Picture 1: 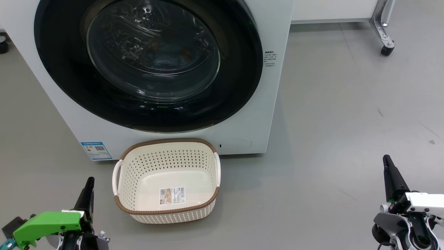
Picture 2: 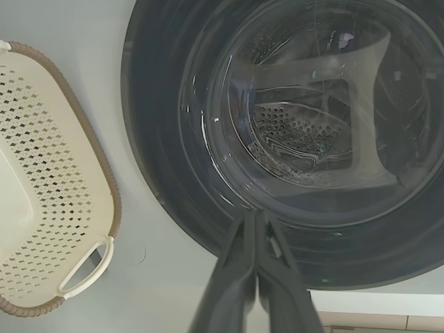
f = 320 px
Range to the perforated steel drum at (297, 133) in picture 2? about 40.1 centimetres
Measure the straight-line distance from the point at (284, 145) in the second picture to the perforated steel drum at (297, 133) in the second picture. about 2.4 centimetres
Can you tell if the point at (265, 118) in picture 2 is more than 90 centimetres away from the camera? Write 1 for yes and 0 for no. 0
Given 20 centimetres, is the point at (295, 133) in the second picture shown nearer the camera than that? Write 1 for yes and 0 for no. 0
